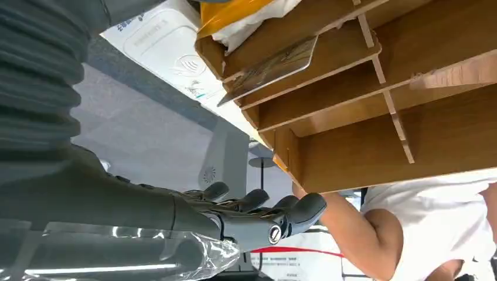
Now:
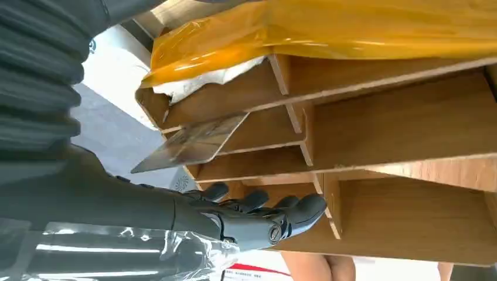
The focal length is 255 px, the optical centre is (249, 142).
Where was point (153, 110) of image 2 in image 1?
[213, 61]
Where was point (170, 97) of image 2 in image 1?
[226, 47]
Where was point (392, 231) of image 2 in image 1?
[471, 144]
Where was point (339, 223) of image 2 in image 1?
[410, 148]
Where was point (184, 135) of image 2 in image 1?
[252, 74]
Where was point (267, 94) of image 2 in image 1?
[338, 9]
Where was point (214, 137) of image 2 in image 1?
[295, 57]
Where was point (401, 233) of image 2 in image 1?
[481, 144]
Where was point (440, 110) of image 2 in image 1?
out of view
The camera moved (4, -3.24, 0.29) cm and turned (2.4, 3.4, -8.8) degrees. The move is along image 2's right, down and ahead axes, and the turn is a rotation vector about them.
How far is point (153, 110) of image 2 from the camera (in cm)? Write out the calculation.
In image 1: (213, 61)
Lens distortion: small
With the camera's turn undone = (213, 61) rotated by (-2.4, -3.4, 8.8) degrees = (210, 66)
Disparity in x = 210 - 153 = 57 px
Pixels from centre = 210 - 249 = -39 px
Depth = (focal length * move right - pixels from centre * move ahead) / disparity = (255 * 4 - (-39) * 0.29) / 57 = (1020 - (-11.31)) / 57 = 1031.31 / 57 = 18.1 cm
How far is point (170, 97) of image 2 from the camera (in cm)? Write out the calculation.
In image 1: (226, 47)
Lens distortion: small
With the camera's turn undone = (226, 47) rotated by (-2.4, -3.4, 8.8) degrees = (225, 55)
Disparity in x = 225 - 170 = 55 px
Pixels from centre = 225 - 249 = -24 px
Depth = (focal length * move right - pixels from centre * move ahead) / disparity = (255 * 4 - (-24) * 0.29) / 55 = (1020 - (-6.96)) / 55 = 1026.96 / 55 = 18.7 cm
